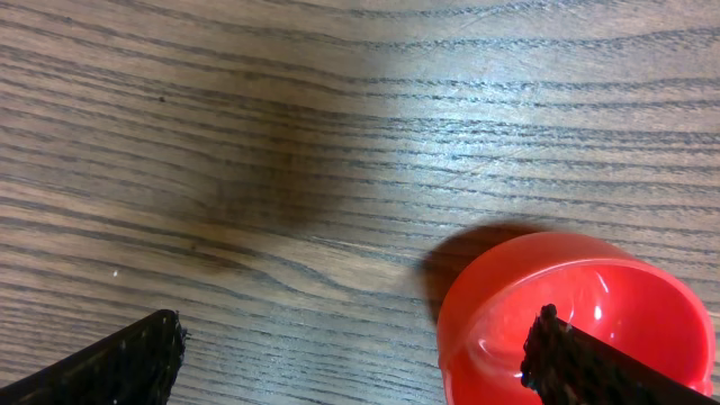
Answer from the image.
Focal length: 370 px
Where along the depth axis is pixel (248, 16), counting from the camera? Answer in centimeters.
Maybe 10.5 cm.

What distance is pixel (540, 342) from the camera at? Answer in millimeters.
Roughly 94 mm from the viewpoint.

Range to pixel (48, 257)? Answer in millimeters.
About 117 mm.

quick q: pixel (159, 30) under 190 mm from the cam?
Yes

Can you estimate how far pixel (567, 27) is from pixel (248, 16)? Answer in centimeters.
Best guess: 9.3 cm.

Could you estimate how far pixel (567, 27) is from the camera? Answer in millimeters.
I'd estimate 105 mm.

